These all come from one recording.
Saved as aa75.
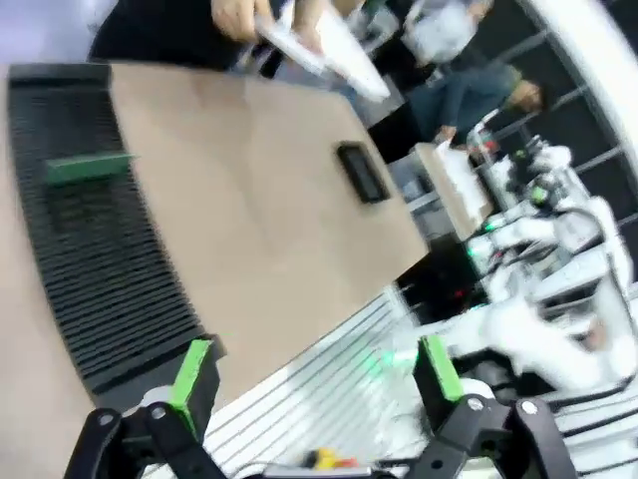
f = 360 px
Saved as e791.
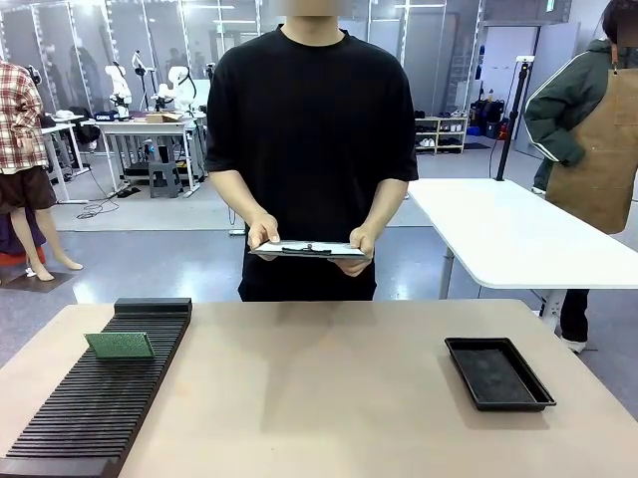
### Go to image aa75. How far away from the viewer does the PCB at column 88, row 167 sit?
about 1.3ft

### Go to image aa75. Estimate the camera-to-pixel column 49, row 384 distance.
about 1.0ft

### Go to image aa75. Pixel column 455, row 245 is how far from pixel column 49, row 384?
about 6.6ft

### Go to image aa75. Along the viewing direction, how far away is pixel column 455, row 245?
about 6.5ft

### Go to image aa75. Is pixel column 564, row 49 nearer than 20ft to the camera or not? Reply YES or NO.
YES

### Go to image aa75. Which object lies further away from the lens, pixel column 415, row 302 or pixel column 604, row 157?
pixel column 604, row 157

